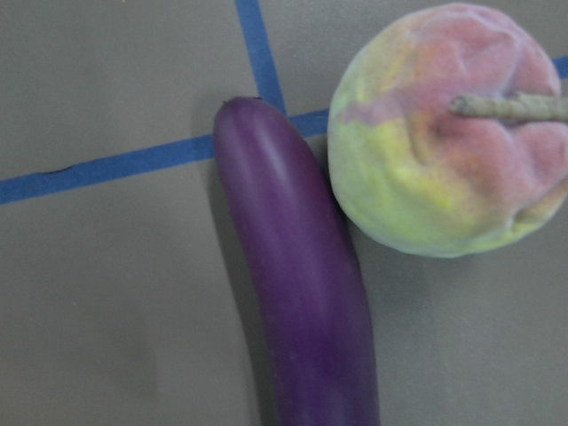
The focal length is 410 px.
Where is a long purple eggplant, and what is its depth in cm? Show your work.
Location: (288, 221)
Endpoints: (251, 274), (353, 250)
Size in pixels = √((353 - 251)² + (274 - 250)²) = 105 px
Actual size ≈ 3.8 cm
Distance from the camera = focal length × actual size / size in pixels = 410 × 3.8 / 105 = 14.8 cm
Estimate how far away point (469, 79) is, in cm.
11.4
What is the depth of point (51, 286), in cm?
17.4
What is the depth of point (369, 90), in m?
0.123
